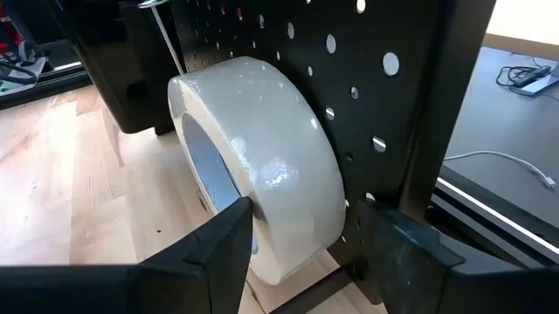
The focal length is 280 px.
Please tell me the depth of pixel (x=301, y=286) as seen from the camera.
About 17.5 cm.

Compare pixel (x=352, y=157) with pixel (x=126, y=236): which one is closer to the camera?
Pixel (x=352, y=157).

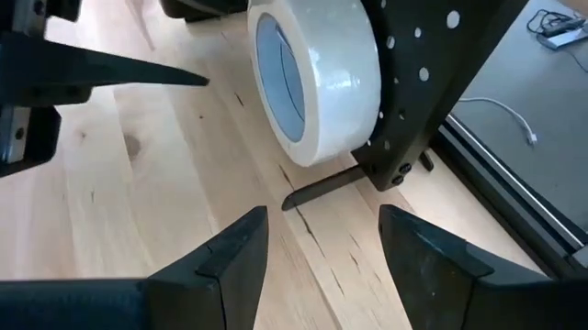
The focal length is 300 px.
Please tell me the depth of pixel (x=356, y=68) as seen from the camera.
About 14.6 cm.

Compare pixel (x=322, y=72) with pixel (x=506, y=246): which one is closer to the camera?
Pixel (x=322, y=72).

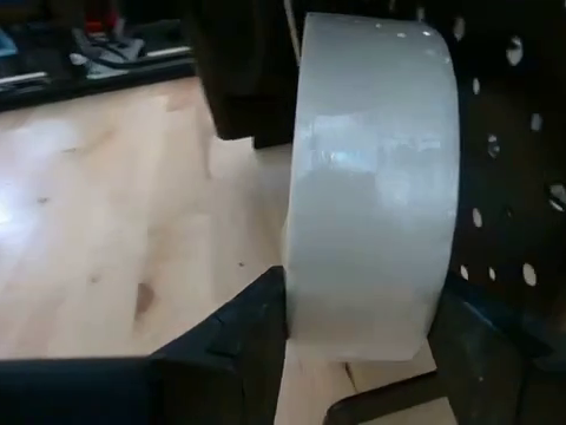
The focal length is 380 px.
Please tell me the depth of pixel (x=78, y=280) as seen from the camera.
About 26.0 cm.

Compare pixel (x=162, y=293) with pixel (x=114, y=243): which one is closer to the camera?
Pixel (x=162, y=293).

